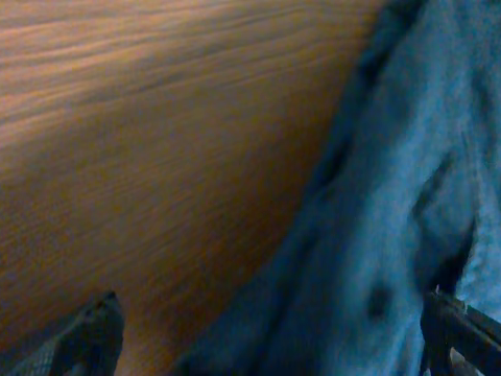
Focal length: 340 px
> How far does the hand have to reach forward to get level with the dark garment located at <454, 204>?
Around 4.1 cm forward.
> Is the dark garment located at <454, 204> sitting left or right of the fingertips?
Right, judging by the image.
